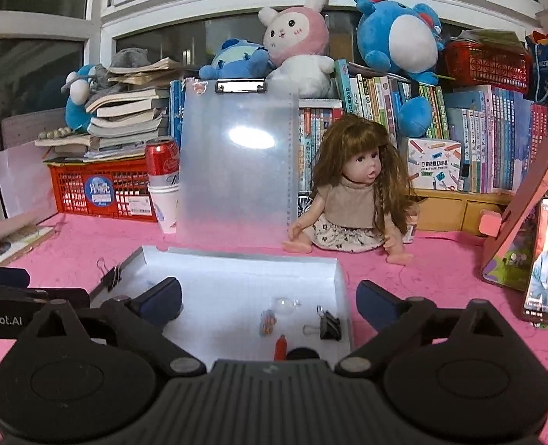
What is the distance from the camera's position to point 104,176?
1.963 feet

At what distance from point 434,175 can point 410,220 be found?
4.61 inches

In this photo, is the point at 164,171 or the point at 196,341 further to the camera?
the point at 164,171

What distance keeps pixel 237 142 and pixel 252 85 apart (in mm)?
116

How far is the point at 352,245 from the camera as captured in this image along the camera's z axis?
480mm

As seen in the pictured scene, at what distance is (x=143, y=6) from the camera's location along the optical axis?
62.9 cm

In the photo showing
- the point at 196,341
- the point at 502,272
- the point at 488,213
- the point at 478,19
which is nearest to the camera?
the point at 196,341

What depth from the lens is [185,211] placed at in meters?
0.53

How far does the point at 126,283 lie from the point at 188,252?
0.11m

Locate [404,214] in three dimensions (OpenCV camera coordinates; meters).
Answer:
(0.222, -0.012, 0.463)

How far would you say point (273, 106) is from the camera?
1.702 ft

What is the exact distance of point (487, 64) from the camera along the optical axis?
42.4 cm

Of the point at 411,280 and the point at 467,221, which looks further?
the point at 467,221

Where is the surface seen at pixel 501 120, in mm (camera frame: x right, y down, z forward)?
(486, -211, 453)

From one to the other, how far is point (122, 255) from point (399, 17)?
0.70 m

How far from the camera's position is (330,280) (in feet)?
1.30

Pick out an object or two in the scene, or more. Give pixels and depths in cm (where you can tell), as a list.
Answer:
- pink stand [528, 212]
- black binder clip [330, 326]: 30.1 cm
- shallow grey tray [236, 265]: 41.2 cm
- clear bead [285, 304]

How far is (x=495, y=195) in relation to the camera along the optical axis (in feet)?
1.61
